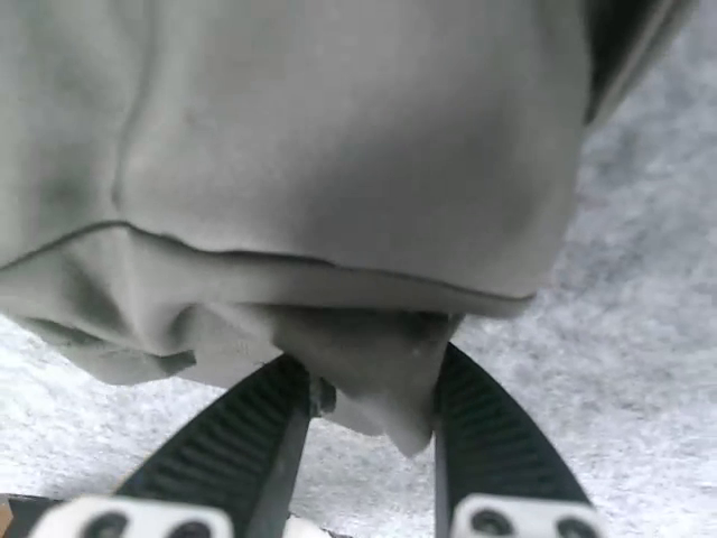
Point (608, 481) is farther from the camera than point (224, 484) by 9.2 cm.
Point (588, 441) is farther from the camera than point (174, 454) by 7.3 cm.
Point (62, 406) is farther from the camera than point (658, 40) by 11.9 cm.
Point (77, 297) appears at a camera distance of 12.2 cm.
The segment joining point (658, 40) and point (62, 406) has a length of 22.1 cm.
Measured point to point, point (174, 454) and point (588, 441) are 12.8 cm apart.
